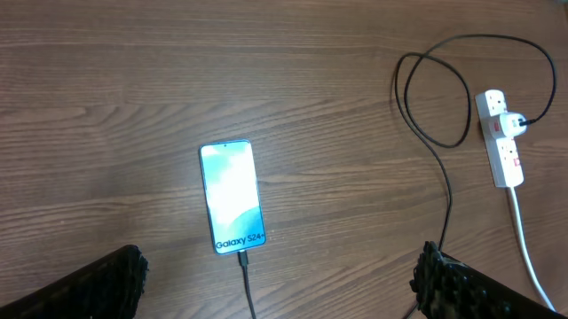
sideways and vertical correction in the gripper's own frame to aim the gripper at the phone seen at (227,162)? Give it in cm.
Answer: left 8.4 cm / down 11.8 cm
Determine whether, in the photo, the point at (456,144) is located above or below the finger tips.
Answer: above
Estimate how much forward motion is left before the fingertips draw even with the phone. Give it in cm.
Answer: 30.8 cm
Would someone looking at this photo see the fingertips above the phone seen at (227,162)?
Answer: no
